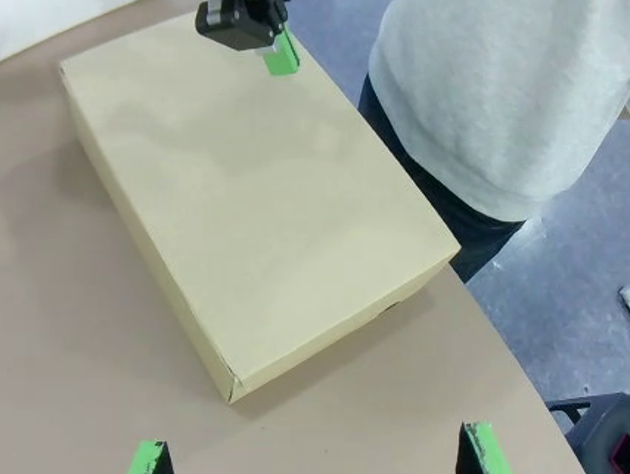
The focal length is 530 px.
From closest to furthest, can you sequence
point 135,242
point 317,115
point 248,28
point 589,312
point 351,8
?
point 248,28, point 317,115, point 135,242, point 589,312, point 351,8

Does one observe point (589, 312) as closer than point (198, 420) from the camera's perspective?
No

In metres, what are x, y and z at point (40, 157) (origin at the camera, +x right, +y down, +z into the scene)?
(-0.298, -0.092, 0.529)

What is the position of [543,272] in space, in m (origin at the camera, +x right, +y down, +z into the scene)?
(0.762, 0.107, 1.667)

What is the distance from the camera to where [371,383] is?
19.33 inches

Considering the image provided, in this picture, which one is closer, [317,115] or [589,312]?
[317,115]

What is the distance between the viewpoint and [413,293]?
51.0cm

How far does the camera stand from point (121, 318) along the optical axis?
0.473 metres

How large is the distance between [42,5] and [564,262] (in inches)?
66.59

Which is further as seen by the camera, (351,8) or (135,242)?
(351,8)

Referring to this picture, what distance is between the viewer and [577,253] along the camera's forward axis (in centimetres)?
173.5

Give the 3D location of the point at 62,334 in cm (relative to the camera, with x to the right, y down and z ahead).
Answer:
(-23.5, 8.9, 45.4)

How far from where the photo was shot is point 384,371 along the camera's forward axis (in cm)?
49.8

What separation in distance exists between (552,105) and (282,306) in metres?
0.383

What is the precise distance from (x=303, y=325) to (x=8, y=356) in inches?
11.32

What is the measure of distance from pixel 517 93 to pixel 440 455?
1.293 feet

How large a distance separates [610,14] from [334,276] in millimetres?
369

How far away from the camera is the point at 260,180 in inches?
16.62

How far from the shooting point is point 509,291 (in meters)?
1.608

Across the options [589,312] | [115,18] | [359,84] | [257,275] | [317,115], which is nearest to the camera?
[257,275]

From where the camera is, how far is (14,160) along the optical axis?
522mm

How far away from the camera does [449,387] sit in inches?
19.85

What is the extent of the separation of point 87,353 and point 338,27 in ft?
6.417
